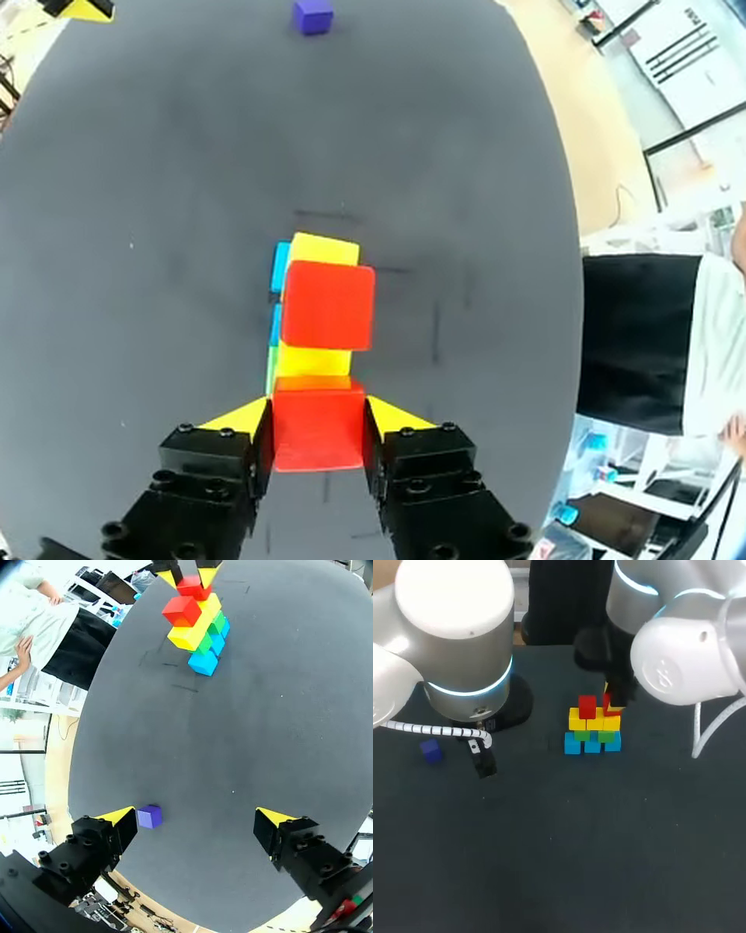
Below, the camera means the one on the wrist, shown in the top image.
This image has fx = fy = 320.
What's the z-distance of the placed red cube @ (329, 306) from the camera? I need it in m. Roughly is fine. The camera is 0.11 m from the placed red cube @ (329, 306).
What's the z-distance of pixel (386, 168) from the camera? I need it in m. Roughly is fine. The camera is 0.26 m from pixel (386, 168).
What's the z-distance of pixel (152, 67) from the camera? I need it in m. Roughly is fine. The camera is 0.20 m from pixel (152, 67).
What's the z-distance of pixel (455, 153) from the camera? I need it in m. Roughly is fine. The camera is 0.28 m from pixel (455, 153).
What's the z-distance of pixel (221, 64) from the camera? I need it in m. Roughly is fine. The camera is 0.22 m from pixel (221, 64).
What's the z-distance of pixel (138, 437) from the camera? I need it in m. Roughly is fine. The camera is 0.17 m from pixel (138, 437).
